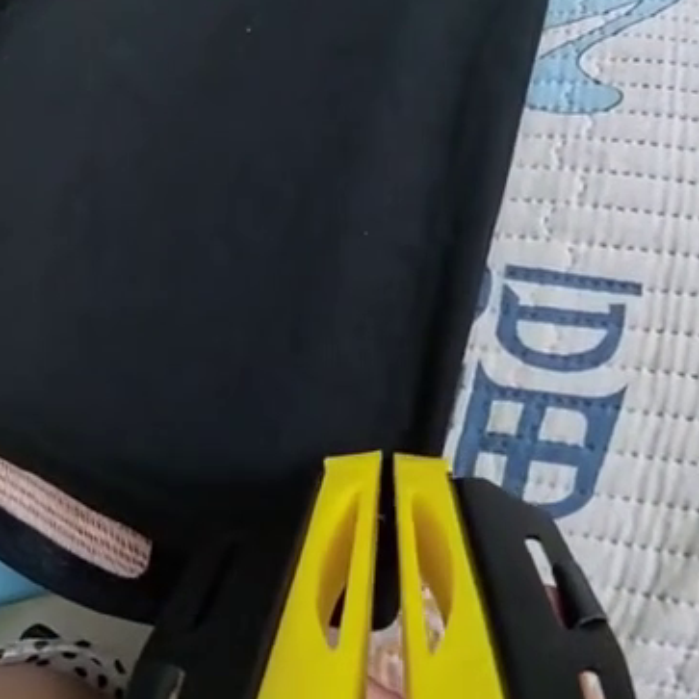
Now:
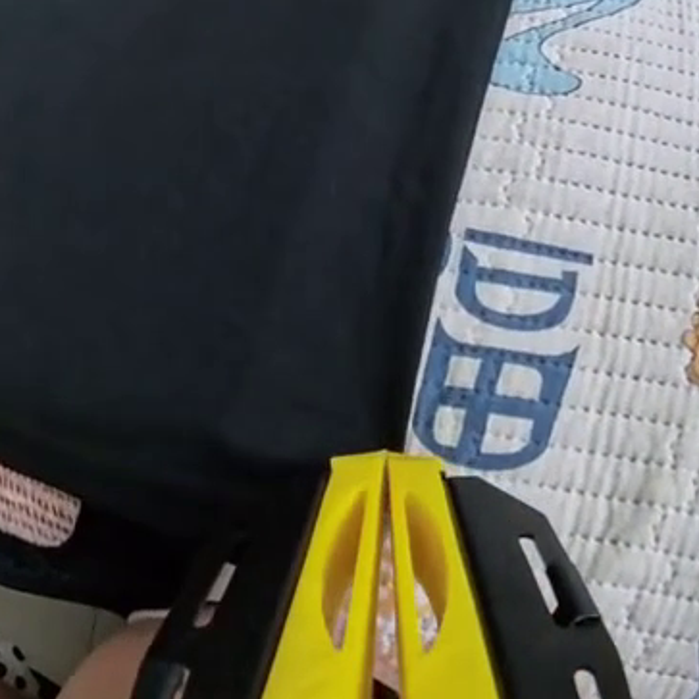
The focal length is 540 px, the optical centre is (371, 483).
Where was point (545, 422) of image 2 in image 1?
[591, 469]
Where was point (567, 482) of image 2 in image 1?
[613, 533]
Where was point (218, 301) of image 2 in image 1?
[264, 355]
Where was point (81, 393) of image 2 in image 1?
[146, 442]
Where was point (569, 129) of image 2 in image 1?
[611, 149]
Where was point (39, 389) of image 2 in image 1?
[110, 438]
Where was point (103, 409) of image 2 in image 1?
[165, 457]
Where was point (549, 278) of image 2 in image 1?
[595, 313]
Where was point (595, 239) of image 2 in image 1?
[645, 267]
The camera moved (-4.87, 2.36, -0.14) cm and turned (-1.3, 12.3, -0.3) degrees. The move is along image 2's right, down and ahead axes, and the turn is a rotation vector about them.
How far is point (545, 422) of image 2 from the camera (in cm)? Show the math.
In image 1: (591, 469)
Lens distortion: too large to triangulate
Estimated depth ≈ 33.7 cm
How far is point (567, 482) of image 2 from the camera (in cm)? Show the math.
In image 1: (613, 533)
Lens distortion: too large to triangulate
Estimated depth ≈ 33.3 cm
